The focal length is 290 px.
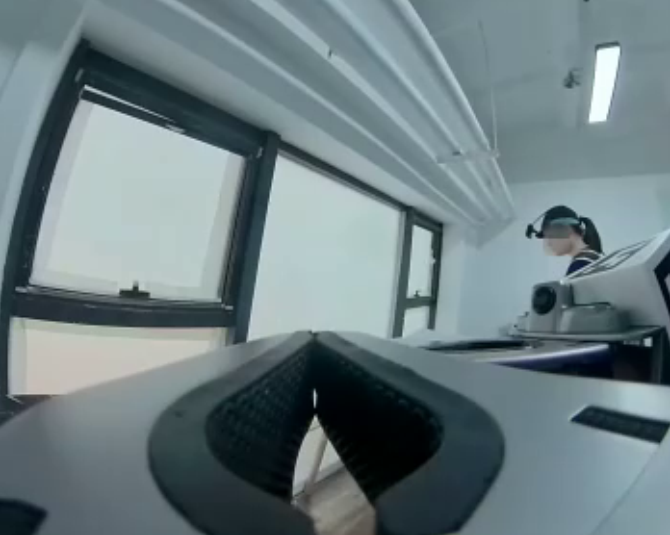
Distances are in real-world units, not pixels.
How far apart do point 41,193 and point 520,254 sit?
4146 millimetres

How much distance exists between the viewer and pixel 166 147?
95.9cm

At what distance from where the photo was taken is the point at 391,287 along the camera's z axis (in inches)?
98.60

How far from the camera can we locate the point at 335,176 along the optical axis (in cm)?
172.3

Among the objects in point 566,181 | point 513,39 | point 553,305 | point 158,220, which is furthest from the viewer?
point 566,181

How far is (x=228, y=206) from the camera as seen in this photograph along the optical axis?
1240 millimetres

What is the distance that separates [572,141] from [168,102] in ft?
14.009

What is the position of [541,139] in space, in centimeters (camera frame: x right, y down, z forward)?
(275.7, -151.1, 315.1)

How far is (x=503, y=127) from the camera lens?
333.4 cm

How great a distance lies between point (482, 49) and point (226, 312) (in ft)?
9.515

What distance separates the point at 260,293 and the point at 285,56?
1.089 meters

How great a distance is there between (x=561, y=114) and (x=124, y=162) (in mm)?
4314

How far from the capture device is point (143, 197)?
0.939 metres

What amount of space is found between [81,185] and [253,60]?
766mm

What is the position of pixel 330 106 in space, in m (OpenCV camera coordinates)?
(-0.013, -0.742, 1.211)

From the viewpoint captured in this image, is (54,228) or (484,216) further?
(484,216)

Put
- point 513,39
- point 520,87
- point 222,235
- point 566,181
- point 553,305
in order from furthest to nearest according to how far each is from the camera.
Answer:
point 566,181, point 520,87, point 513,39, point 222,235, point 553,305

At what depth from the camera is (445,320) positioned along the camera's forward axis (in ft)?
10.492

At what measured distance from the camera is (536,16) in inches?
59.53

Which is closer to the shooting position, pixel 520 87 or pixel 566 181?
pixel 520 87

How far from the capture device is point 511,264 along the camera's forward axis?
3363mm

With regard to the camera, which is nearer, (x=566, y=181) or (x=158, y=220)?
(x=158, y=220)

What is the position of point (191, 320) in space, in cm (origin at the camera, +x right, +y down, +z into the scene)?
(-57.0, 23.4, 112.1)
